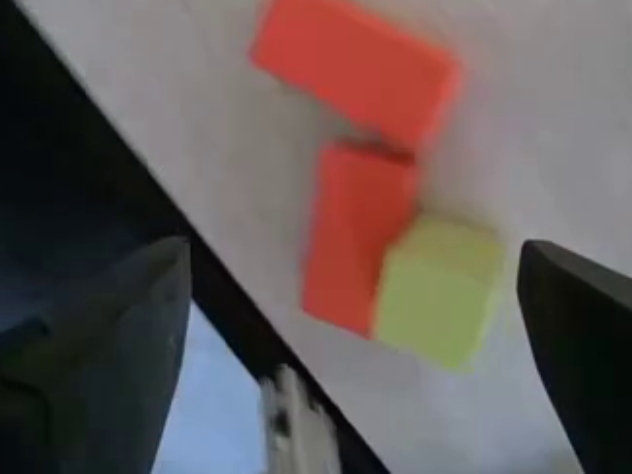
**Question:** Check whether the small yellow-green cube measures more than 20 mm from side to side. Answer yes or no.
**Answer:** yes

**Question:** How much distance lies between the orange flat brick located at (354, 63) and the small yellow-green cube located at (436, 292), point to point? Measure in mm. Number only.
**Answer:** 71

